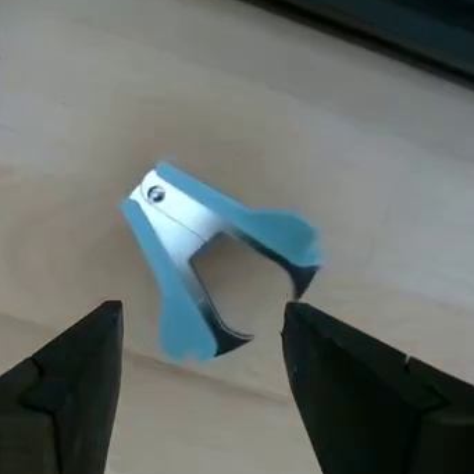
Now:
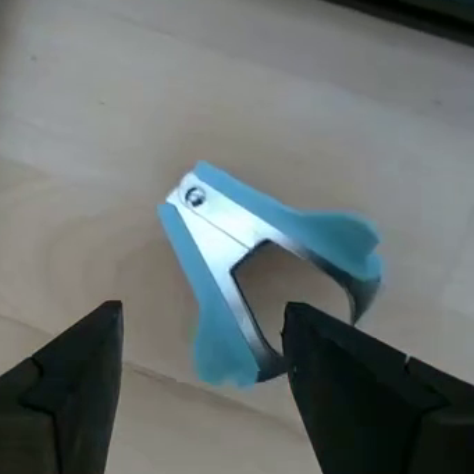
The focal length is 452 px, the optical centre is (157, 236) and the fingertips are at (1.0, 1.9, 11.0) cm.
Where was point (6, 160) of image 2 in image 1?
out of view
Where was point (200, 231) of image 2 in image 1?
[162, 225]
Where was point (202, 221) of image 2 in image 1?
[163, 216]
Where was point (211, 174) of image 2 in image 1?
[171, 173]
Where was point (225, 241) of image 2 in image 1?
[185, 233]
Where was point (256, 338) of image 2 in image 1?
[212, 317]
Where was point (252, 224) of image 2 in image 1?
[208, 219]
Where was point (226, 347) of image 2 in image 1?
[187, 327]
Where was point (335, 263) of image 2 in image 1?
[281, 253]
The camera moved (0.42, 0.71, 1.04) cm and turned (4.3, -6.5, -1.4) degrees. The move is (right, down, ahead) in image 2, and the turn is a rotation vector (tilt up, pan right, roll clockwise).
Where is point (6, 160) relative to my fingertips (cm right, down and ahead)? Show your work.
Same point in image 1: out of view, so can't triangulate
Estimated depth ≈ 12.7 cm
Right of the camera = (x - centre x) × depth / focal length = (6 - 157) × 12.7 / 452 = -4.2 cm
Down from the camera = (y - centre y) × depth / focal length = (160 - 236) × 12.7 / 452 = -2.1 cm
From the fingertips = (right, down, depth) - fingertips = (-4.2, -2.1, 12.7) - (1.0, 1.9, 11.0) = (-5.2, -4.0, 1.7) cm
Between the fingers? no
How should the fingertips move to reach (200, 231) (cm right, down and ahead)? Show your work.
Same point in image 1: (162, 225)
Lens distortion: small
Corrected for the turn = (162, 225) rotated by (-4.3, 6.5, 1.4) degrees = (213, 260)
Disparity in y = 260 - 231 = 29 px
Pixels from centre = 260 - 236 = 24 px
Depth = (focal length × move down - pixels from centre × move ahead) / disparity = (452 × 0.71 - 24 × 1.04) / 29 = (320.92 - 24.96) / 29 = 295.96 / 29 = 10.2 cm
Right of the camera = (x - centre x) × depth / focal length = (200 - 157) × 10.2 / 452 = 1.0 cm
Down from the camera = (y - centre y) × depth / focal length = (231 - 236) × 10.2 / 452 = -0.1 cm
From the fingertips = (right, down, depth) - fingertips = (1.0, -0.1, 10.2) - (1.0, 1.9, 11.0) = (0.0, -2.0, -0.8) cm
Between the fingers? no
